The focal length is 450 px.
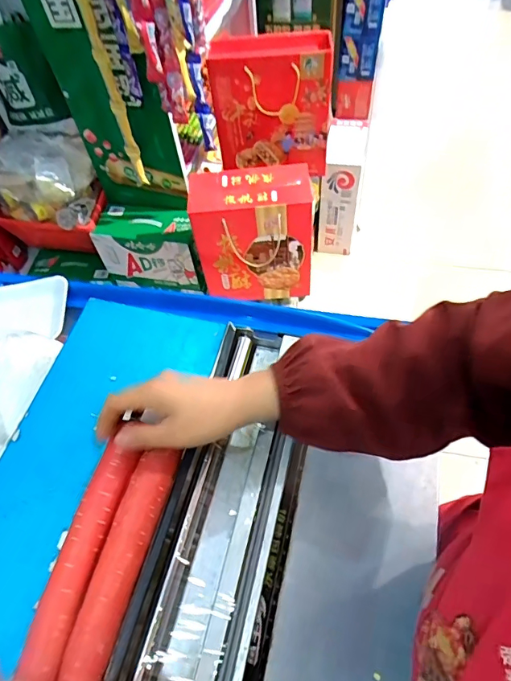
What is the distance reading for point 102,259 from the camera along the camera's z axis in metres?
1.548

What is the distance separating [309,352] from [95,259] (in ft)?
4.731

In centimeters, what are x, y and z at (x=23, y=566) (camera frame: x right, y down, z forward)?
(-19.9, 19.4, 38.5)

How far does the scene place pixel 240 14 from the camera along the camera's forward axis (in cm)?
181.7

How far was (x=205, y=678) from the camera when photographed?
0.333 metres

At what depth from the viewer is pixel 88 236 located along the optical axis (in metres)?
1.533

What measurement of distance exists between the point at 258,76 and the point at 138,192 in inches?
20.54

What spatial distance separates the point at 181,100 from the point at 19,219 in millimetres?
757

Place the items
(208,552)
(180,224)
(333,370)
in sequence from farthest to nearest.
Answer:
(180,224)
(208,552)
(333,370)

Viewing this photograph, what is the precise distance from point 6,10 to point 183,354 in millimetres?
1323

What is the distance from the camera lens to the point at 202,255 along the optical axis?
1303 mm

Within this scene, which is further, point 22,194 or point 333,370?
point 22,194

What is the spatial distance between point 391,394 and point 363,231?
1617mm

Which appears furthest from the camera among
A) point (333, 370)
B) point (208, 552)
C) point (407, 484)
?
point (407, 484)

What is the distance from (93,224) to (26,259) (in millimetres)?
545

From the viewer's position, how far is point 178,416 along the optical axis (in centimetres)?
36.9

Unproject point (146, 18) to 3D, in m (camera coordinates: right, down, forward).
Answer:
(-0.220, -0.651, 0.931)

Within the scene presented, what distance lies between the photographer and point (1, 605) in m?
0.369

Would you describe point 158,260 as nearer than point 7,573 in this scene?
No

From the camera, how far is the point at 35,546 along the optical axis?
15.48 inches

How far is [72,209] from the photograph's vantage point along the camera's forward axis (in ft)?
4.633

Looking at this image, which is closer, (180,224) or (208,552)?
(208,552)

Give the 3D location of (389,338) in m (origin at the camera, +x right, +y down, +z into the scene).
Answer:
(0.114, -0.001, 0.382)
